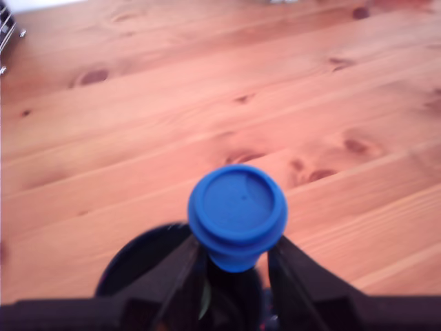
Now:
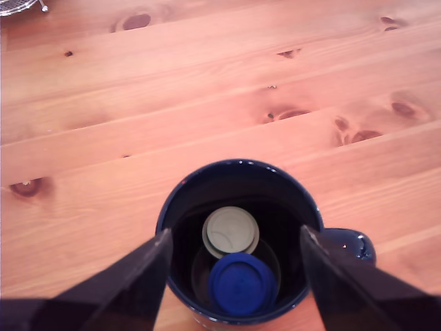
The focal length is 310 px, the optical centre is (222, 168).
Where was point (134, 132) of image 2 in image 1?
[92, 188]
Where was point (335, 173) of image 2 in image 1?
[294, 214]
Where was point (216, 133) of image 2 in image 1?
[175, 182]
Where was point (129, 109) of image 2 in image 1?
[87, 165]
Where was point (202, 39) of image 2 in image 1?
[161, 90]
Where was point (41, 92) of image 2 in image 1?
out of view
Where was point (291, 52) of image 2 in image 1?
[245, 98]
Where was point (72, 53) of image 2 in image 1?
[30, 112]
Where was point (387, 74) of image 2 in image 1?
[338, 112]
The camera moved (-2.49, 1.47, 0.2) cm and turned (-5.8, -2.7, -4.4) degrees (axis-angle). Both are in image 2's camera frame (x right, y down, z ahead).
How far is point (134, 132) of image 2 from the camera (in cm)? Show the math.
Same point in image 1: (92, 188)
Lens distortion: small
Without the rotation = (92, 188) rotated by (5.8, 2.7, 4.4) degrees = (109, 147)
Shift in x = 109 - 134 = -25 px
Pixels from centre = 109 - 222 = -113 px
Depth = (focal length · move right - pixels from centre · move ahead) / shift = (310 · (-2.49) - (-113) · 0.2) / (-25) = (-771.9 - (-22.6)) / (-25) = -749.3 / (-25) = 30.0 cm
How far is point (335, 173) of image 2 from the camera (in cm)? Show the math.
Same point in image 1: (294, 214)
Lens distortion: small
Without the rotation = (294, 214) rotated by (5.8, 2.7, 4.4) degrees = (306, 189)
Shift in x = 306 - 335 = -29 px
Pixels from centre = 306 - 222 = 84 px
Depth = (focal length · move right - pixels from centre · move ahead) / shift = (310 · (-2.49) - 84 · 0.2) / (-29) = (-771.9 - 16.8) / (-29) = -788.7 / (-29) = 27.2 cm
